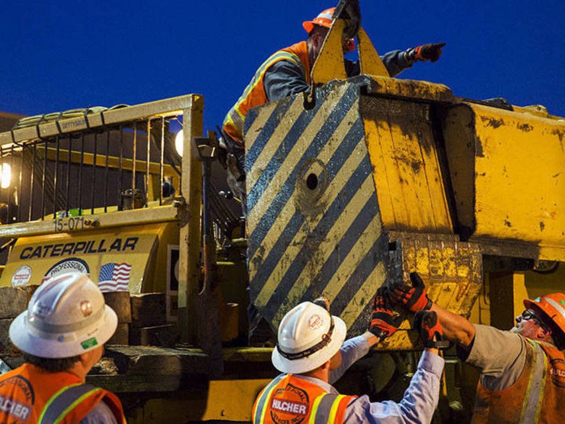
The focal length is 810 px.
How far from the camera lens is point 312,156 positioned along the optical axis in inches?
146

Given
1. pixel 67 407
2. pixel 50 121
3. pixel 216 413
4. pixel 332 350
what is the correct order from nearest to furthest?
pixel 67 407 < pixel 332 350 < pixel 216 413 < pixel 50 121

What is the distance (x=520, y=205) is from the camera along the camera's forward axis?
3616 mm

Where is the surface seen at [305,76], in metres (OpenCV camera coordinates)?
(0.13, -0.76, 4.54)

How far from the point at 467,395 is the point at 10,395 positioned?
95.0 inches

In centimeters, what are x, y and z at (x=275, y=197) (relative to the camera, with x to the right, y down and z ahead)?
(-4, -7, 388)

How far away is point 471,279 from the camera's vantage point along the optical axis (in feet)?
11.1

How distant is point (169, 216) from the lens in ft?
14.1

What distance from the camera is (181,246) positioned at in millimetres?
4255

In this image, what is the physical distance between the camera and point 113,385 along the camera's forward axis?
11.6ft

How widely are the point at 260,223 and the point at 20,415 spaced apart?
5.92ft

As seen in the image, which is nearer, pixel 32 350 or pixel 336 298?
pixel 32 350

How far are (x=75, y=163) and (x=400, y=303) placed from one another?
3.46 metres

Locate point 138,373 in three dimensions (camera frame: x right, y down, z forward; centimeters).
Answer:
(-64, 72, 360)

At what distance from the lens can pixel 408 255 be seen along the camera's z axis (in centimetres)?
321

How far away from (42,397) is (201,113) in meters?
2.26

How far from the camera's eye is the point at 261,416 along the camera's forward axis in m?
3.05

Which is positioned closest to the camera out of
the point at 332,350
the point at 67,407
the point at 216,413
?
the point at 67,407

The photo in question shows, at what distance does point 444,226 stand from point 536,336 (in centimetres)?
77

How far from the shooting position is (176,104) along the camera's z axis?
14.2 ft

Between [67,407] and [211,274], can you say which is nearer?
[67,407]

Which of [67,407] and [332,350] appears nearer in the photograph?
[67,407]

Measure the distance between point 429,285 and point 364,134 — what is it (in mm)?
680
